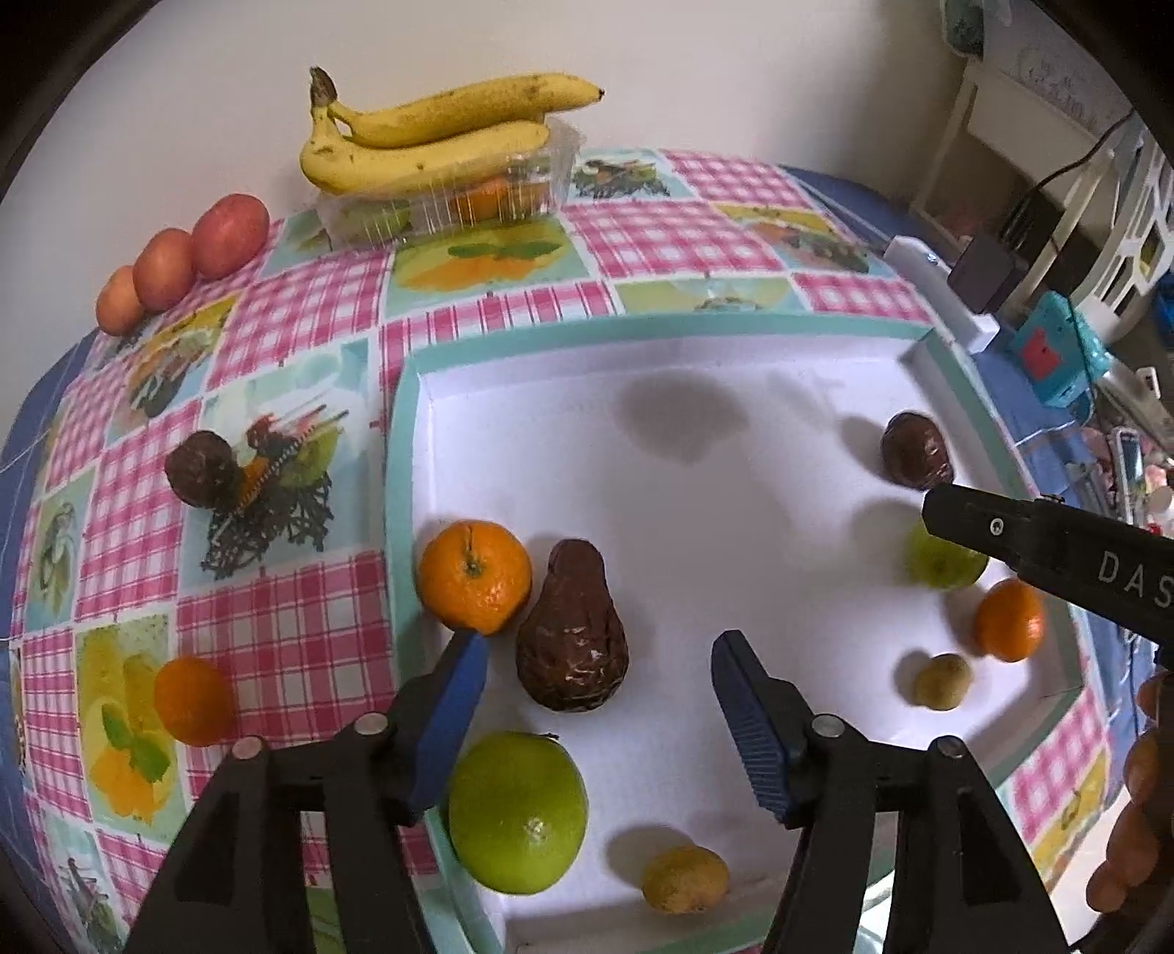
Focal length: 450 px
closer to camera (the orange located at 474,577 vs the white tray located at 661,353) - the orange
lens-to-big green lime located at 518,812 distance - 3.7 inches
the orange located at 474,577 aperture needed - 1.4 inches
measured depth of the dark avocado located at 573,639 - 4.7 inches
